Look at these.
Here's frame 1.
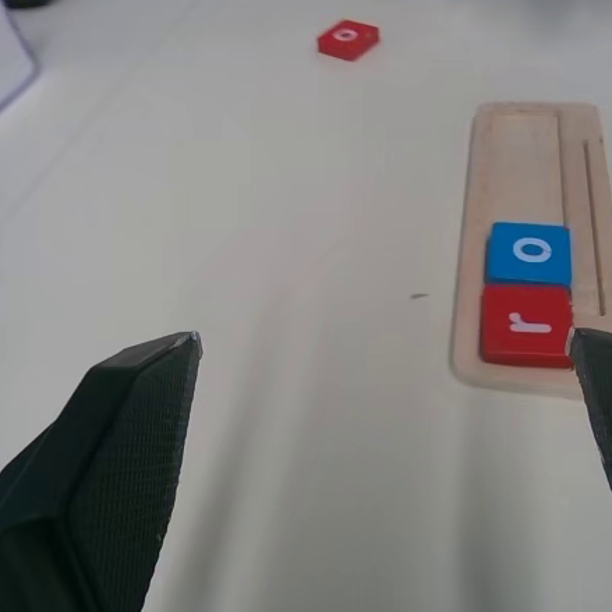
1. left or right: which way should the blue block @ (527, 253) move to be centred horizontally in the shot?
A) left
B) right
A
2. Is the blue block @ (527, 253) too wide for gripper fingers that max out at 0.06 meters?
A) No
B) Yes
A
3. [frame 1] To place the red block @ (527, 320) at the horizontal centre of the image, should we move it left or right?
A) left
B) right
A
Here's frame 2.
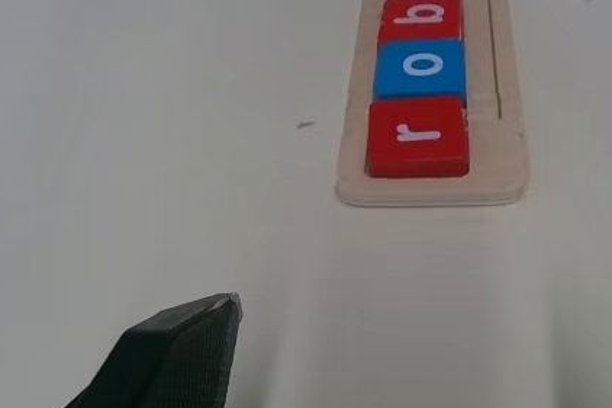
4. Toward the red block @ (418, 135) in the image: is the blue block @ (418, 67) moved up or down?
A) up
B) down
B
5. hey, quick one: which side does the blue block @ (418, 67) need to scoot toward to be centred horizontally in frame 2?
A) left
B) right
A
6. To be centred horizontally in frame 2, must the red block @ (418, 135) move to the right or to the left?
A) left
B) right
A
